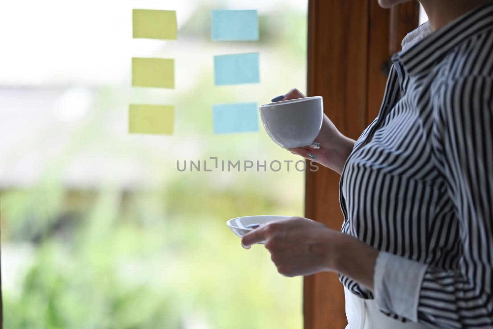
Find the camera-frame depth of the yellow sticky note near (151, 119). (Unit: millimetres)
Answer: Approximately 1178 mm.
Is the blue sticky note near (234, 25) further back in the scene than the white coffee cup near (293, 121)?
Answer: yes
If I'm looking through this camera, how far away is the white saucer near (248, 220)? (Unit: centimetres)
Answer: Maybe 91.2 cm.
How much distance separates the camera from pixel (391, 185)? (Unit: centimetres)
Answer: It's about 71.8 cm away.
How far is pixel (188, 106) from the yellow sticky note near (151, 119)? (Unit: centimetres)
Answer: approx 7.1 cm
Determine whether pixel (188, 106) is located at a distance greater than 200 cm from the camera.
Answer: no
